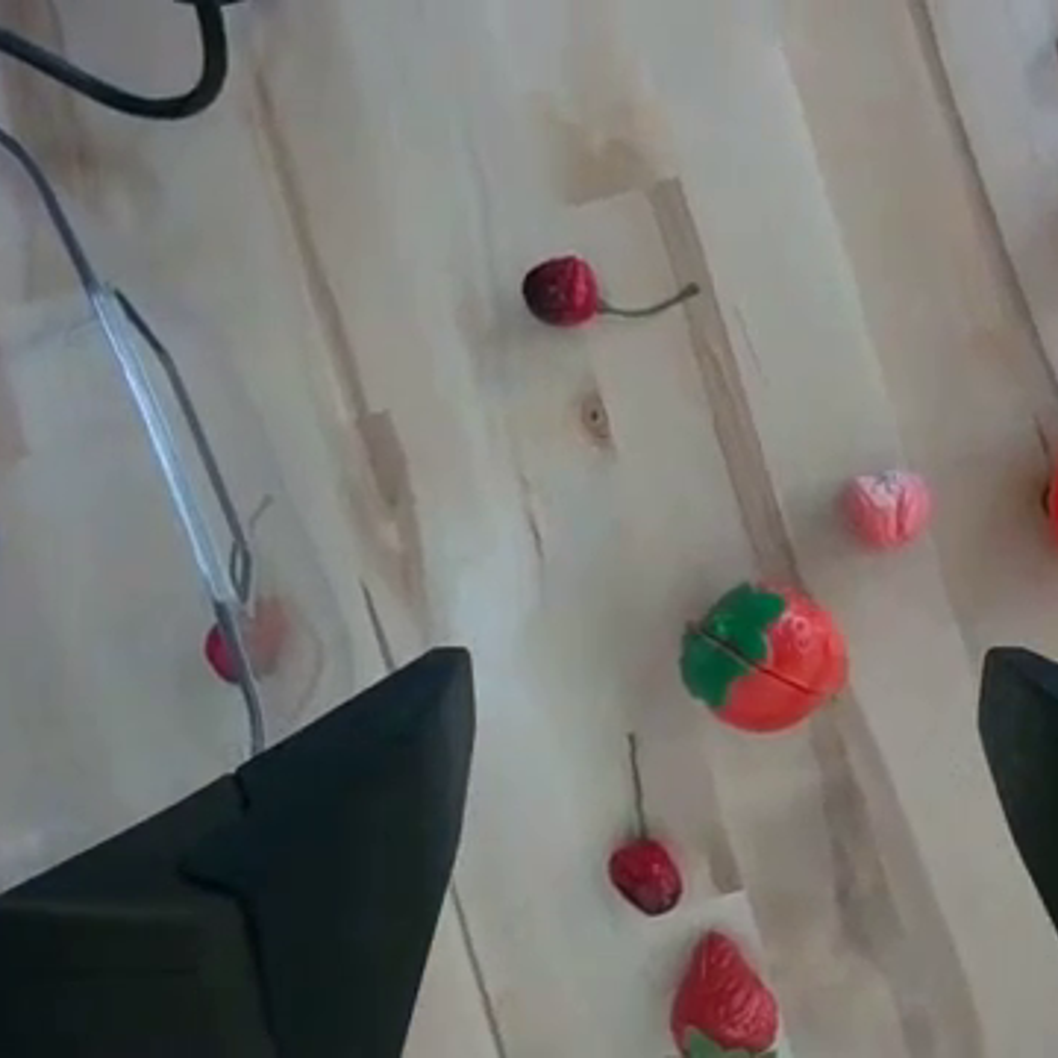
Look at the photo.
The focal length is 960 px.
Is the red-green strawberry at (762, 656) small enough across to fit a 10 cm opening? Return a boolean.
true

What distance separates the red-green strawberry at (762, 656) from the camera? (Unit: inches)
Its depth is about 10.3 in.

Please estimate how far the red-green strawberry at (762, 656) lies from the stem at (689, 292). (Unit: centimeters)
Around 12.1 cm.

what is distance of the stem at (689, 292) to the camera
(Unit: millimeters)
I'd say 307 mm.

